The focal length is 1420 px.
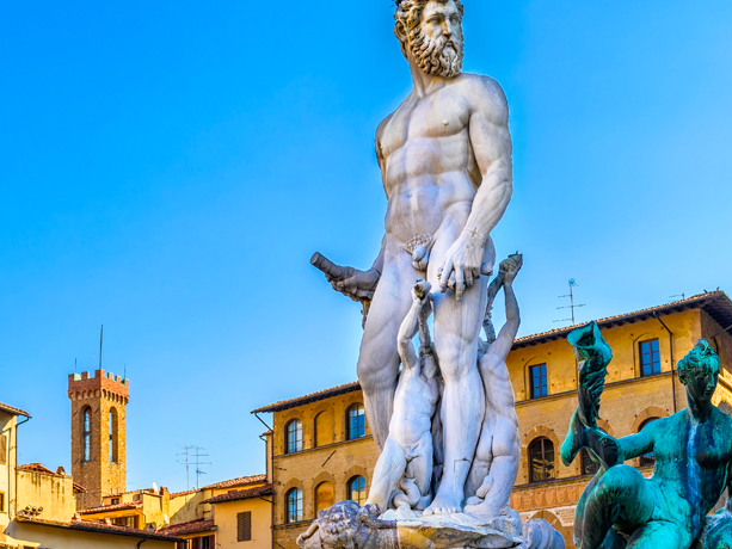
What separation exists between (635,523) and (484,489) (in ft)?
10.1

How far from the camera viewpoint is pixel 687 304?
42.8 m

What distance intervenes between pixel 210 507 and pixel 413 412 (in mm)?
51064

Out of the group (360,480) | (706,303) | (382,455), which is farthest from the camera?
(360,480)

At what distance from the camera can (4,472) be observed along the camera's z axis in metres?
42.8

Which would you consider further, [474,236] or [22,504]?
[22,504]

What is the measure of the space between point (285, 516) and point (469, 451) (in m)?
46.8

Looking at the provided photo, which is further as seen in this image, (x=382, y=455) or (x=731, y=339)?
(x=731, y=339)

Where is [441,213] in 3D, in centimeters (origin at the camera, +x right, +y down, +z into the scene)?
(40, -33, 751)

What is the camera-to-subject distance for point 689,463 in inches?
157

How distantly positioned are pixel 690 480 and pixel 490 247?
3556 mm

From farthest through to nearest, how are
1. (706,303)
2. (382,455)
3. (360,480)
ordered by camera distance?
(360,480) > (706,303) > (382,455)

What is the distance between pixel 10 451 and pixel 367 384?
3795 cm

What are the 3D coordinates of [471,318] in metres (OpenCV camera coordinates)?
(0.54, 0.22, 7.22)

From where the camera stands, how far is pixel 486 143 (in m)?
7.50

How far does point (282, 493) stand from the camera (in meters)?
53.2

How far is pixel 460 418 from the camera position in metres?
7.01

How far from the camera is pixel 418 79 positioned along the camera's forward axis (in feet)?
25.7

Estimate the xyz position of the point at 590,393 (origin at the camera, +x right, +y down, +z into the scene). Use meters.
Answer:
(0.64, 0.34, 4.05)

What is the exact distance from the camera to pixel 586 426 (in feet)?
13.3

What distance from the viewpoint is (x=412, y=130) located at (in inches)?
301

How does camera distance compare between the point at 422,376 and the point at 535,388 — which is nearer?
the point at 422,376

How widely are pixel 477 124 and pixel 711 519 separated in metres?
3.89
